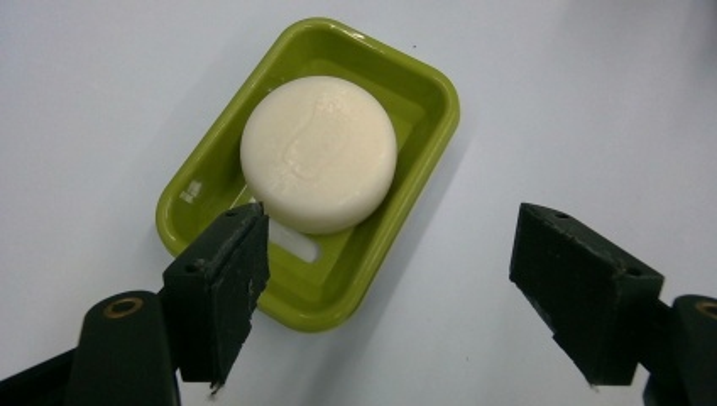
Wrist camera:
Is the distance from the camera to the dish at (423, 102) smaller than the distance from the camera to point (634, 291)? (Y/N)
N
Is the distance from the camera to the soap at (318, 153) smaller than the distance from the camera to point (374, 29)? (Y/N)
Y
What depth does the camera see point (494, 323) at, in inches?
About 6.9in
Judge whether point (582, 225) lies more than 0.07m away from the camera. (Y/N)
Y
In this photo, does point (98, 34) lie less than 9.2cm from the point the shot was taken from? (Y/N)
N
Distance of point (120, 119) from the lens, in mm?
About 203mm
